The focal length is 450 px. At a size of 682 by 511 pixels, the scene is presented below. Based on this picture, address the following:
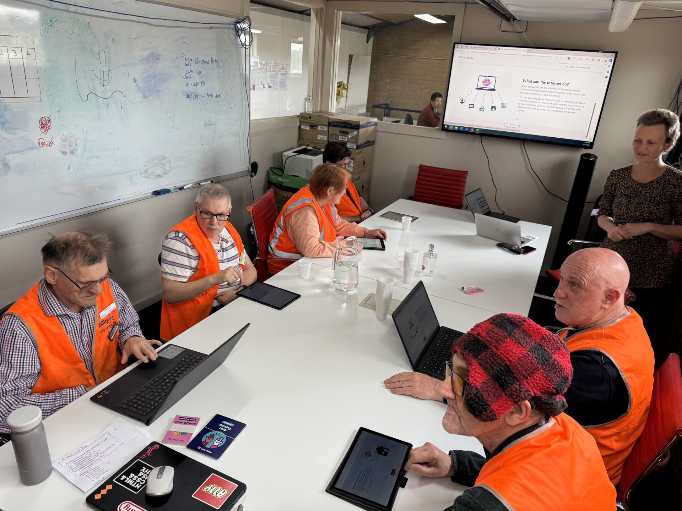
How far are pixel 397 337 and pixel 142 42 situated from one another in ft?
8.67

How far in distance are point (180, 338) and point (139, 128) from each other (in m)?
1.95

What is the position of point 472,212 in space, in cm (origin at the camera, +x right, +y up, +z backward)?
(111, 37, -382)

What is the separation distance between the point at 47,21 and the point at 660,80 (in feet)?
16.0

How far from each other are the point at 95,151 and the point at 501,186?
3949mm

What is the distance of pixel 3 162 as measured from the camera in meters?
2.41

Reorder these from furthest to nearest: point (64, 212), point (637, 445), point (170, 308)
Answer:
point (64, 212) > point (170, 308) > point (637, 445)

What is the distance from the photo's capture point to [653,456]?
1431mm

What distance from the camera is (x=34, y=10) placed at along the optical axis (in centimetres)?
241

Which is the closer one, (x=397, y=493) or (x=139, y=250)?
(x=397, y=493)

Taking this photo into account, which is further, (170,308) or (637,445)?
(170,308)

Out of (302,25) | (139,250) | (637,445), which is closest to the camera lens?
(637,445)

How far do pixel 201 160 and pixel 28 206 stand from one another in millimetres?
1486

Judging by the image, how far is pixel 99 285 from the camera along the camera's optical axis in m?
1.70

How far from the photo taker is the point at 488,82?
466cm

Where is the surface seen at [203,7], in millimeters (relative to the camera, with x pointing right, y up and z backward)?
(-1066, 1920, -3484)

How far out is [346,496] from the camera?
1229 millimetres

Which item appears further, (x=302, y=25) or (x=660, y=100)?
(x=302, y=25)

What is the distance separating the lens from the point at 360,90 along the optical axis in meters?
7.98

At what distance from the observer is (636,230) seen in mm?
2738

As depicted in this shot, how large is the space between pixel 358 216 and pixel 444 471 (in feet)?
9.64

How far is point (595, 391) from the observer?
1.47 m

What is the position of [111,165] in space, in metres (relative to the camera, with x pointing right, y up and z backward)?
(-1.55, 0.61, -3.05)
